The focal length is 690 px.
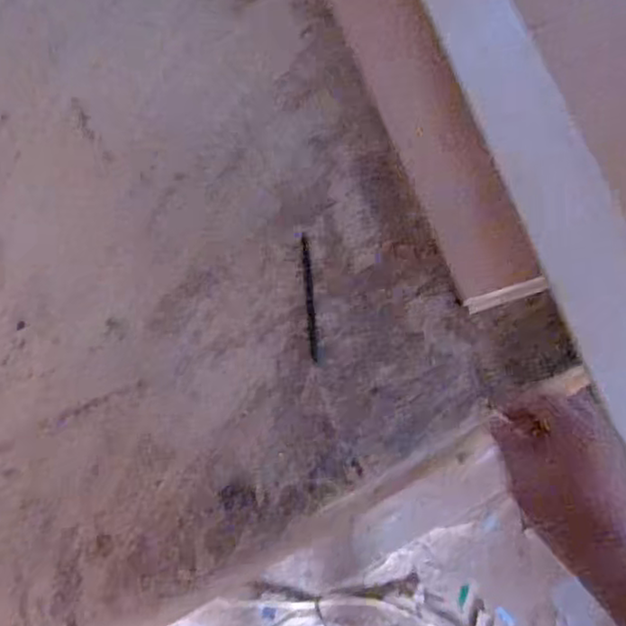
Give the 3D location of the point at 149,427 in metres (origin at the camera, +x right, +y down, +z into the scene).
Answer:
(-0.159, 0.111, 0.672)

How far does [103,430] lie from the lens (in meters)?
0.668

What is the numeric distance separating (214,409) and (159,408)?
5.5 cm

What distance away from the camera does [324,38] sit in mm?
837

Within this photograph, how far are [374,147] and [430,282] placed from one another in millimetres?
174

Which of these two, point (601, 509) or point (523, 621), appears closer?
point (601, 509)

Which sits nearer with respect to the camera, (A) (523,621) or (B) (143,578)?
(B) (143,578)

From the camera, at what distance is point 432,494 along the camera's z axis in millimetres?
1449

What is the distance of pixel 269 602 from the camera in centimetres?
133.9

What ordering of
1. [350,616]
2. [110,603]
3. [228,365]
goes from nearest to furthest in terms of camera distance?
[110,603]
[228,365]
[350,616]

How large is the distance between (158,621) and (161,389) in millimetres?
209

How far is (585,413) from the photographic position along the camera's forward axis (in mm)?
503

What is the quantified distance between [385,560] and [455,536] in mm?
152

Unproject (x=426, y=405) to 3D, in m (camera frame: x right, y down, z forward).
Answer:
(0.109, 0.089, 0.669)

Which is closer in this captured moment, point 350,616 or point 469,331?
point 469,331

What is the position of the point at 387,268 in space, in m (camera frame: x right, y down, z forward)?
(0.077, -0.046, 0.716)

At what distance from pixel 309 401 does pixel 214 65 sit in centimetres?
45.9

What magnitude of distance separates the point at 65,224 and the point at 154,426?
0.896 feet

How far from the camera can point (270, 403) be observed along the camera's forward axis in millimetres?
669

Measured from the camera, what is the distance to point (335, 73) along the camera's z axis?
32.06 inches

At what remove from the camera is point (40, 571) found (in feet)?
2.036

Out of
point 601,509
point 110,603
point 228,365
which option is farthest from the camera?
point 228,365

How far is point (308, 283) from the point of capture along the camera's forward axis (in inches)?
28.15
